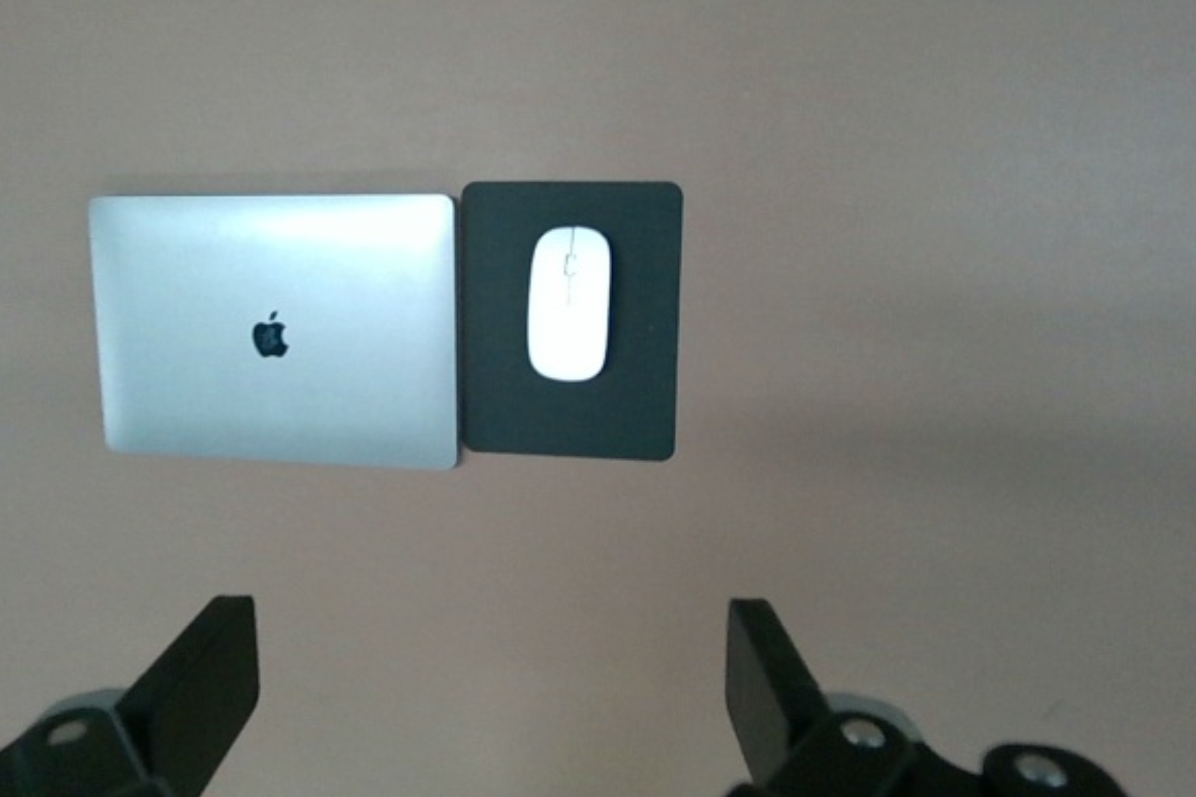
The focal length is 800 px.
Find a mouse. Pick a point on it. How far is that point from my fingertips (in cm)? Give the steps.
Where the fingertips would meet: pixel (491, 639), depth ≈ 16.4 cm
Mouse: pixel (569, 304), depth ≈ 59.4 cm
Forward = object depth − fingertip depth = 59.4 − 16.4 = 43.0 cm
Right of the fingertips ≈ 3.1 cm
Down from the fingertips ≈ -8.6 cm
Total distance = √(forward² + right² + down²) = √(43.0² + 3.1² + (-8.6)²) = 44.0 cm
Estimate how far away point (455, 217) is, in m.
0.602
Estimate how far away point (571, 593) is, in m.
0.632
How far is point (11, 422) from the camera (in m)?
0.686
